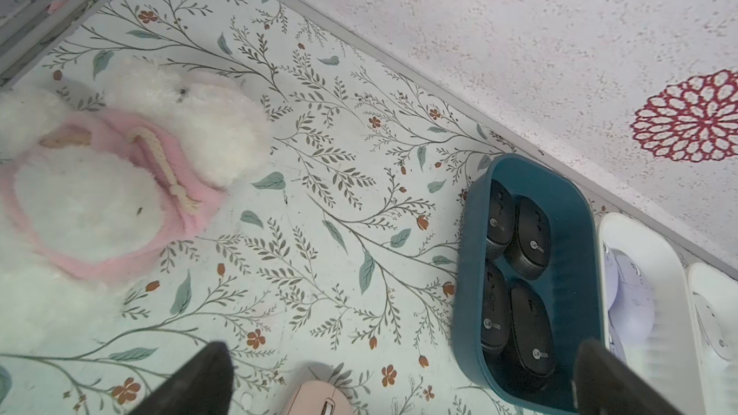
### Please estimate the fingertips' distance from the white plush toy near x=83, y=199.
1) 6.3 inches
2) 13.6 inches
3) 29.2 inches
1

